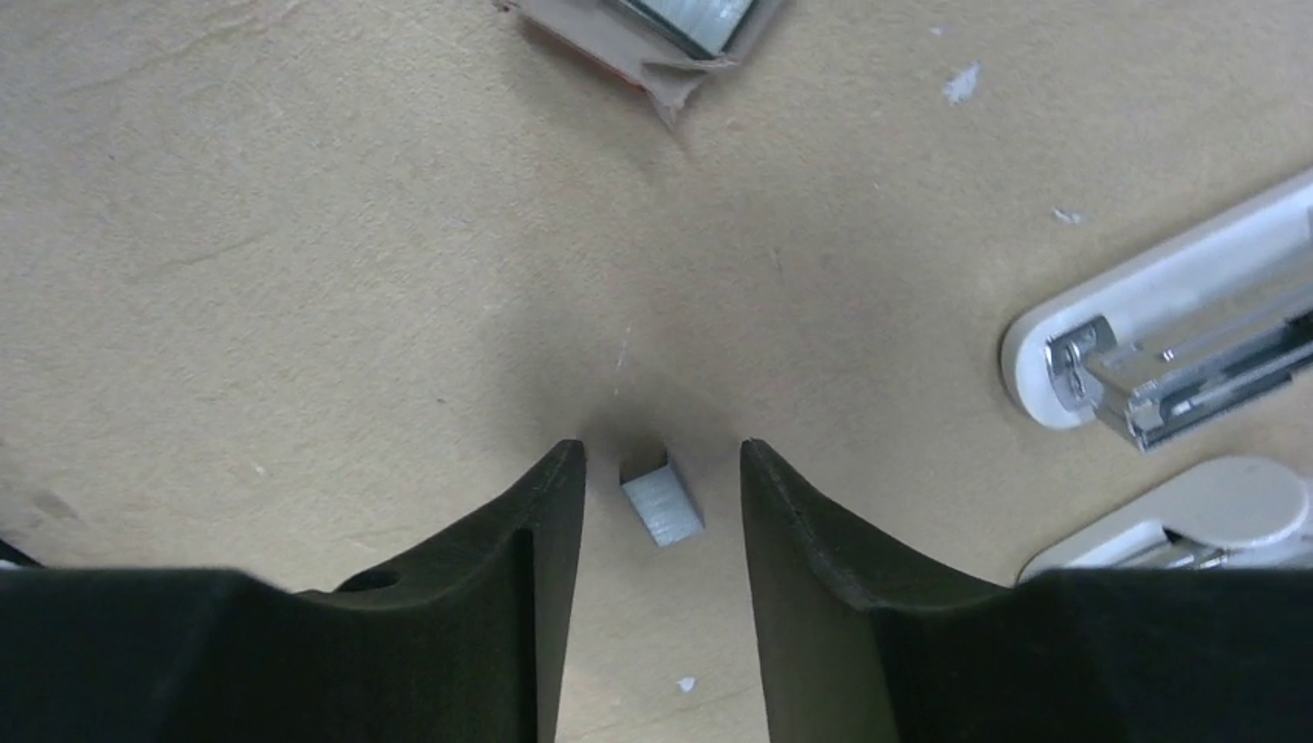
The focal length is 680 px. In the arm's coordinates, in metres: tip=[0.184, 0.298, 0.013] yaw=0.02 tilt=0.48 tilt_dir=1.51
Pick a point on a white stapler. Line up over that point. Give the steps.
White stapler: at (1152, 349)
Spot straight below the gripper: (661, 438)
Error right in the image ~ 0.097 m
Error up in the image ~ 0.027 m
Image right, in the arm's axes = (cos(yaw), sin(yaw)) = (cos(0.02), sin(0.02)) = (1.000, 0.020)
Image up, in the arm's axes = (-sin(yaw), cos(yaw)) = (-0.020, 1.000)
Move = error right * image right + error up * image up = 0.097 * (1.000, 0.020) + 0.027 * (-0.020, 1.000) = (0.096, 0.029) m
New position = tip + move = (0.184, 0.298) + (0.096, 0.029) = (0.280, 0.327) m
Length of the move = sqrt(0.096**2 + 0.029**2) = 0.100 m
Lined up before moving (within 0.02 m)? 0.100 >= 0.02, so no
